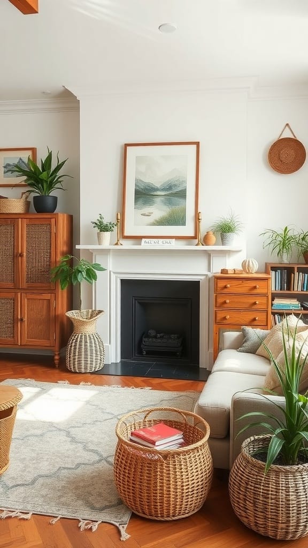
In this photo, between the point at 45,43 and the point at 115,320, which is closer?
the point at 45,43

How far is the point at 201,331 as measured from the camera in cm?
472

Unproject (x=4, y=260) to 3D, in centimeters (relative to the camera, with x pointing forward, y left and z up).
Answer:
(495, 156, 14)

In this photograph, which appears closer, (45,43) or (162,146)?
(45,43)

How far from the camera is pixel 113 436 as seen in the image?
9.98 feet

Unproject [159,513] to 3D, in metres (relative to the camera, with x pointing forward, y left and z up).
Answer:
(2.09, -0.02, -1.05)

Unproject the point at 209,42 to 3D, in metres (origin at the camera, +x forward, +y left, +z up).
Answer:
(3.70, -0.43, 1.80)

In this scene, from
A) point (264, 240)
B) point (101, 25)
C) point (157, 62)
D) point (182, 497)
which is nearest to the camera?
point (182, 497)

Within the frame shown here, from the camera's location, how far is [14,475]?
8.32 ft

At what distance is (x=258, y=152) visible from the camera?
4820mm

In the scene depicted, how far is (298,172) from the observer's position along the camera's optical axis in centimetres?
477

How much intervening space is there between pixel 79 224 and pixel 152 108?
4.69 feet

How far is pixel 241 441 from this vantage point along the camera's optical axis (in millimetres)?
2305

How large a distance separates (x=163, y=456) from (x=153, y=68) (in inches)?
135

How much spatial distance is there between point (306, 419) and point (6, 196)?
14.3 ft

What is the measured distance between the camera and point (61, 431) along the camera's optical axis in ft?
10.3

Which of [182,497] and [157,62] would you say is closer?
[182,497]

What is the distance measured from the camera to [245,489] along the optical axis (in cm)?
197

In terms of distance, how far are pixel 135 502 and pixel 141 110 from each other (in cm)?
377

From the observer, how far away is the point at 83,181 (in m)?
4.93

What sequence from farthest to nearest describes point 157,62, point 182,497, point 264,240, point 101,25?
point 264,240, point 157,62, point 101,25, point 182,497

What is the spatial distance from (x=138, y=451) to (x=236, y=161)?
10.5 ft

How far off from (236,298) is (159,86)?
2.20 meters
